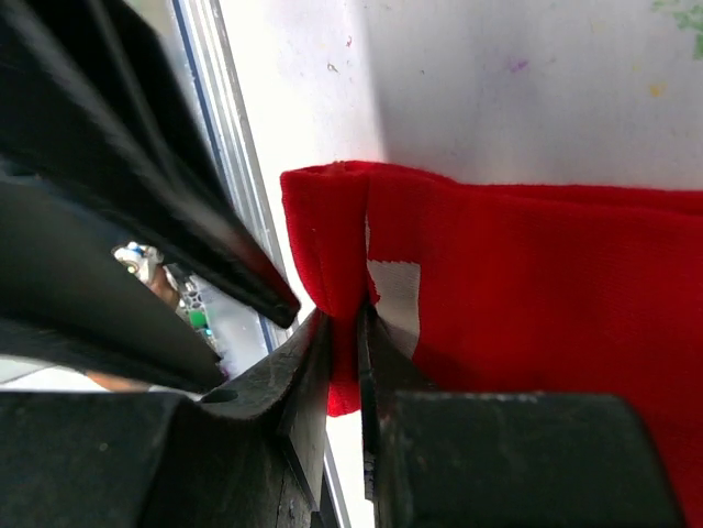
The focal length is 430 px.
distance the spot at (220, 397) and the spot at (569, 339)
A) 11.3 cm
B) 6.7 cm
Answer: B
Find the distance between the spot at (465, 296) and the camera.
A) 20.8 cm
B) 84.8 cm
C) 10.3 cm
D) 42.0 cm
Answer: C
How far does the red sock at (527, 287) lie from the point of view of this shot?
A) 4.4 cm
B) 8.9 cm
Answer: B
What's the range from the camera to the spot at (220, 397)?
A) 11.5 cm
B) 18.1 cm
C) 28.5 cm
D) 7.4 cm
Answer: D
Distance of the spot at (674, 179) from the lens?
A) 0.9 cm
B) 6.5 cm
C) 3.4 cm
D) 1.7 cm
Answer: B
